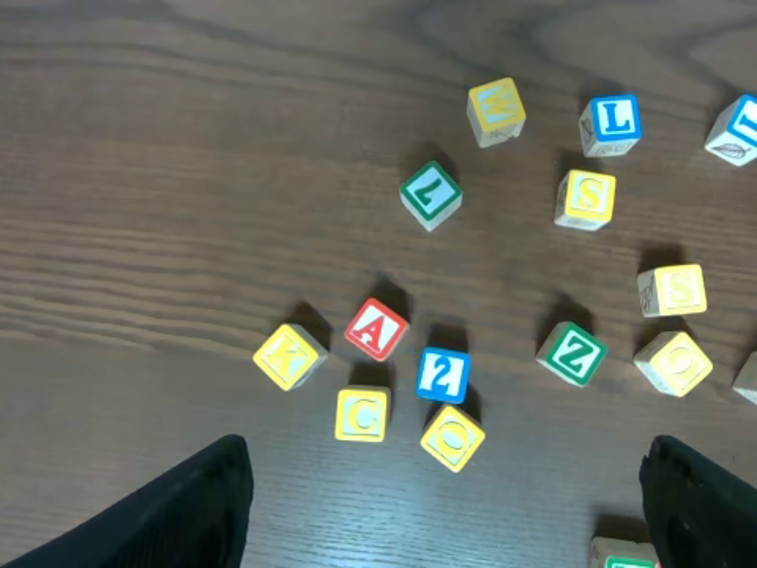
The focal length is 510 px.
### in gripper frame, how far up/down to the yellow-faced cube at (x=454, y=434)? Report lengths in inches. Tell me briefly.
Move the gripper 5.7in down.

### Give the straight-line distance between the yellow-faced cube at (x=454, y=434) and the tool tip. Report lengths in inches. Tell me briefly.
Something like 8.7in.

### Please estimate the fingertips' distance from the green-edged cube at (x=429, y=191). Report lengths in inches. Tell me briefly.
I estimate 9.7in.

